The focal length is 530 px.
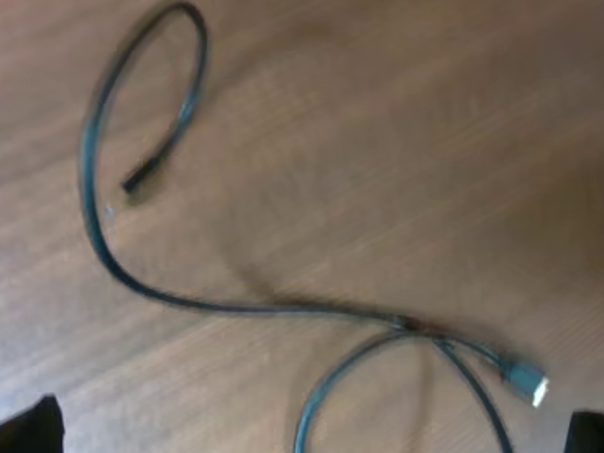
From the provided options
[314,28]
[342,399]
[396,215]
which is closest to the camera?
[342,399]

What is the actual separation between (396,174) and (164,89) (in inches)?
5.65

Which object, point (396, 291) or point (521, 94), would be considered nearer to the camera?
point (396, 291)

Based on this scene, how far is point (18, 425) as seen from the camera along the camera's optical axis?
0.08m

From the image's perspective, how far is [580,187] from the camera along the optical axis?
0.31m

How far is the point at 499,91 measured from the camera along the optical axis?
12.53 inches

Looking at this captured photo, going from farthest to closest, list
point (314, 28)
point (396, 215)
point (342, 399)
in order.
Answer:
point (314, 28) → point (396, 215) → point (342, 399)

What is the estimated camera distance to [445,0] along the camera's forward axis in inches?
13.00

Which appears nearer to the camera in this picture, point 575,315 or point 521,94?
point 575,315

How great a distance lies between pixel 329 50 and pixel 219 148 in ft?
0.29

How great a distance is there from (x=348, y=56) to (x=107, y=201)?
16.4 cm

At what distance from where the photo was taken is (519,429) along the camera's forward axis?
278 mm

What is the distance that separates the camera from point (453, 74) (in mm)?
320

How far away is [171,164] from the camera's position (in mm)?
306

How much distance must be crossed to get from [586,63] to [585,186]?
0.261 ft

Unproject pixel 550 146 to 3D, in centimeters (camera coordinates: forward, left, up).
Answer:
(31.1, -14.8, 4.7)

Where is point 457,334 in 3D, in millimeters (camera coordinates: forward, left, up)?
(288, -86, -59)

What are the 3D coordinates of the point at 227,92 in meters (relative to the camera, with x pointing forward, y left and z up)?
(0.316, 0.043, 0.078)

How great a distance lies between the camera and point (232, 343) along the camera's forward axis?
286mm

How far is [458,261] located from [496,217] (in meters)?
0.04

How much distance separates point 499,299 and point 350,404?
101 millimetres

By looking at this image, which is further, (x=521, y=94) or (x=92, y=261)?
(x=521, y=94)

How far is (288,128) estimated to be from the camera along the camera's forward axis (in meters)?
0.31
